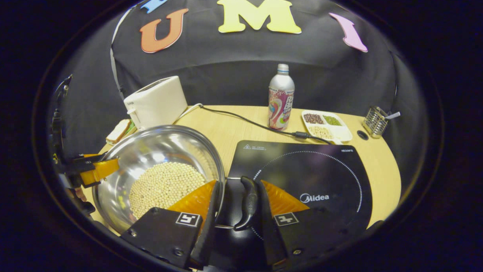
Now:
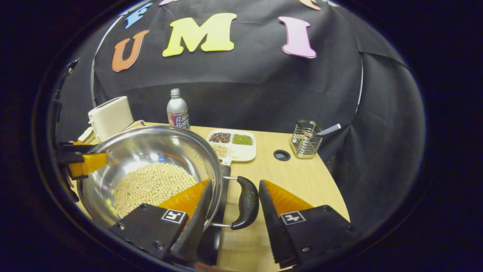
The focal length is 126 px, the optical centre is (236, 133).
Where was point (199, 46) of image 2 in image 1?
[265, 25]
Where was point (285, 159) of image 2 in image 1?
[365, 138]
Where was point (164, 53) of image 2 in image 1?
[220, 29]
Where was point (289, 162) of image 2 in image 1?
[369, 141]
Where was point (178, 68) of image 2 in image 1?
[242, 46]
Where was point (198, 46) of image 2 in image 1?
[263, 25]
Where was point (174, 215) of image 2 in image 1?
on the gripper
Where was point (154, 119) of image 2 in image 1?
[213, 103]
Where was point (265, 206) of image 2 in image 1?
on the gripper
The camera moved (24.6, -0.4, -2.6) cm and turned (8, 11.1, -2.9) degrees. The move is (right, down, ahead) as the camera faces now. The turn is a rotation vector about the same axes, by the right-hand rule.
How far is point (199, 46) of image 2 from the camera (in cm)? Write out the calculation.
Match in image 1: (265, 25)
Lens distortion: too large to triangulate
Depth by eye: about 43.8 cm
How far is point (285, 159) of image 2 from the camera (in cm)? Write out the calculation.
Match in image 1: (365, 138)
Lens distortion: too large to triangulate
Depth by eye: about 34.8 cm
